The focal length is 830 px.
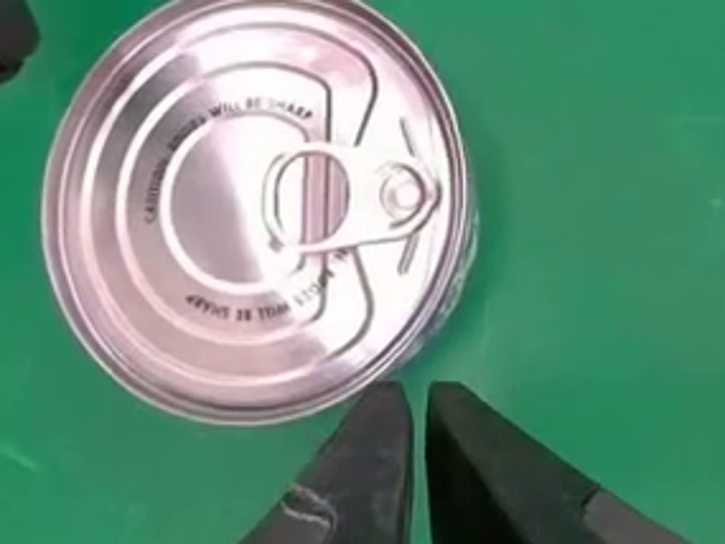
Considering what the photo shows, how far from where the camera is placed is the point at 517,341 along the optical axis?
17.4 cm

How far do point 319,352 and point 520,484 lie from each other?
0.081m

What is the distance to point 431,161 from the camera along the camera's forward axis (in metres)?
0.153

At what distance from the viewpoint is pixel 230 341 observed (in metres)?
0.156

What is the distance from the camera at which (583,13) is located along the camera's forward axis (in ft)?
0.584

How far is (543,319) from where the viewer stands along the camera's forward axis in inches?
6.84

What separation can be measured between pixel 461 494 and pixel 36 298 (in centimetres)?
15.1

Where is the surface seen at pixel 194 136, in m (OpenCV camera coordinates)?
(-0.033, -0.027, 0.162)

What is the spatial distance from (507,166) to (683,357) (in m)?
0.053

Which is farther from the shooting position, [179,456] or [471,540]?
[179,456]

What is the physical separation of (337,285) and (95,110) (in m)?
0.059

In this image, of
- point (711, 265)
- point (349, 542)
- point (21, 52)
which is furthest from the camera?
point (711, 265)

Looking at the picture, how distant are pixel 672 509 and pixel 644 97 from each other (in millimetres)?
84

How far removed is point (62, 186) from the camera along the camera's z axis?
0.529 ft

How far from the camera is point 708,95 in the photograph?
0.170 metres

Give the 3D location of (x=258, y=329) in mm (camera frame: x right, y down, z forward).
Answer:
(-20, 11, 156)

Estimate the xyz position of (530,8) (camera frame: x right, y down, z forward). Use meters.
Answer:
(0.036, -0.057, 0.181)

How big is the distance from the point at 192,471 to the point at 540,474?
12.7 centimetres

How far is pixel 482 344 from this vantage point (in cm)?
17.6

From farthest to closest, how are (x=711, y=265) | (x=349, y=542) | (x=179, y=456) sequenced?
(x=179, y=456), (x=711, y=265), (x=349, y=542)

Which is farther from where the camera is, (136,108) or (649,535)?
(136,108)

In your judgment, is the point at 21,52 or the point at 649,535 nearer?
the point at 649,535

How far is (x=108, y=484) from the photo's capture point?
0.193m
